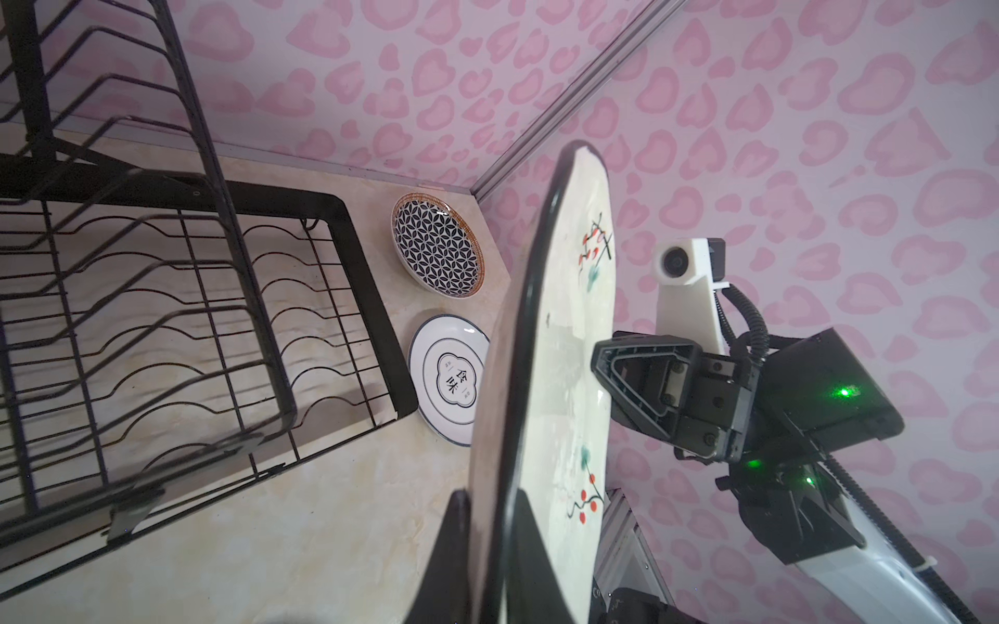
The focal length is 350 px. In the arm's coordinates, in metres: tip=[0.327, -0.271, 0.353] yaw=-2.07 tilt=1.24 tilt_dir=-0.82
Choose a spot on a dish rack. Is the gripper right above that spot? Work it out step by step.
Dish rack: at (373, 307)
Spot straight below the gripper: (214, 565)
Offset right in the picture: about 0.061 m
Offset up in the picture: about 0.254 m
Picture right, in the arm's axes = (cos(yaw), sin(yaw)) = (cos(-2.07), sin(-2.07)) = (-0.479, -0.878)
Picture up, in the arm's axes = (-sin(yaw), cos(yaw)) = (0.878, -0.479)
Move = offset right * picture right + offset up * picture up = 0.061 * (-0.479, -0.878) + 0.254 * (0.878, -0.479) = (0.194, -0.175) m
Target = tip + move = (0.327, -0.271) + (0.194, -0.175) = (0.521, -0.446) m
Length of the move = sqrt(0.194^2 + (-0.175)^2) = 0.261 m
Lined up (within 0.02 m)? 0.261 >= 0.02, so no
